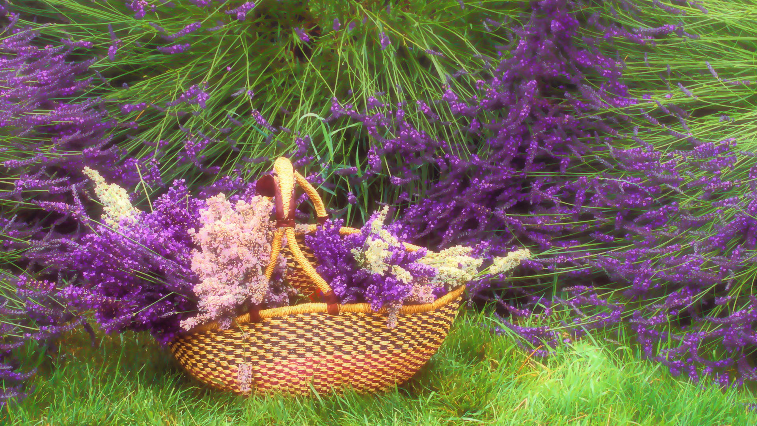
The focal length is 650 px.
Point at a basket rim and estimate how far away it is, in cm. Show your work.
Position in the image: (324, 305)
Opposite edges: (179, 333), (465, 285)
Size in pixels = √((465 − 179)² + (333 − 285)²) = 290 px
True size ≈ 39.6 cm
Distance = focal length × true size ÷ size in pixels = 650 × 39.6 ÷ 290 = 88.8 cm
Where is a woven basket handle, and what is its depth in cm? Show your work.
Position in the image: (288, 222)
Opposite edges: (276, 160), (329, 313)
Size in pixels = √((329 − 276)² + (313 − 160)²) = 162 px
True size ≈ 22.5 cm
Distance = focal length × true size ÷ size in pixels = 650 × 22.5 ÷ 162 = 90.3 cm
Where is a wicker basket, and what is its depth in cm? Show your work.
Position in the image: (314, 326)
Opposite edges: (169, 344), (450, 324)
Size in pixels = √((450 − 169)² + (344 − 324)²) = 282 px
True size ≈ 39.0 cm
Distance = focal length × true size ÷ size in pixels = 650 × 39.0 ÷ 282 = 89.9 cm
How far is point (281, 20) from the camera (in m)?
1.199
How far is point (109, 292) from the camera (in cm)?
89.4
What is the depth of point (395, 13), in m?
1.163
